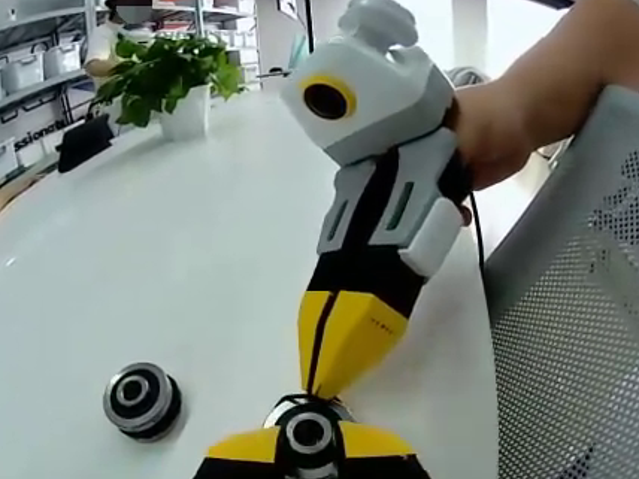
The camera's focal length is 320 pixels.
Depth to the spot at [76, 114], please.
~201.0 cm.

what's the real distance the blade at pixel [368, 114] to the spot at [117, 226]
Not visible.

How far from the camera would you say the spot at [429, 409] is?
~13.7 cm.

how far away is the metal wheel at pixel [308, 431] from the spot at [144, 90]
~77.3 cm.

